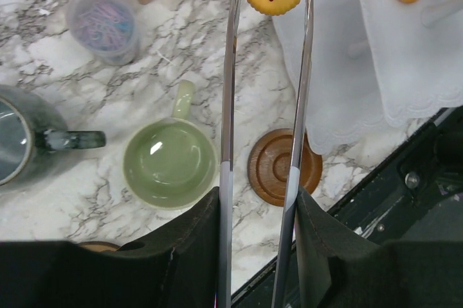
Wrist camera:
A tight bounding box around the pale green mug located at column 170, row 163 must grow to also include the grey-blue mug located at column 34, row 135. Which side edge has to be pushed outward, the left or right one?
left
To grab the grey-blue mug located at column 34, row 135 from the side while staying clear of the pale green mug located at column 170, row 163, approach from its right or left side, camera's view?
left
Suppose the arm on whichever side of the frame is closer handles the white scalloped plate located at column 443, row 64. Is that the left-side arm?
no
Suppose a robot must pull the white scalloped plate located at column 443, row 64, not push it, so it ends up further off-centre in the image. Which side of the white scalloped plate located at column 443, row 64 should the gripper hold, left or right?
right
